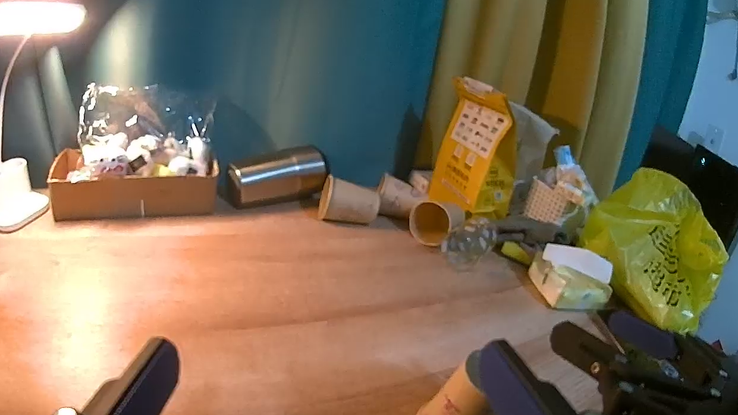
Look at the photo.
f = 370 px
Input: Two claims: the beige paper cup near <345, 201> is to the left of the lamp, or the beige paper cup is to the right of the lamp, from the camera's view. Which direction appears in the false claim: right or left?
Output: left
Input: To drop the lamp out of the shot soonest, which way should the camera pan, left or right?
Output: right
Input: Cropping away the half of the image without the cardboard box near <127, 196>, which half would be kept, right or left?
Output: left
Input: If a spotlight crossed the photo starting at the right edge, would it light the cardboard box near <127, 196> before or after lighting the centre?
Output: after
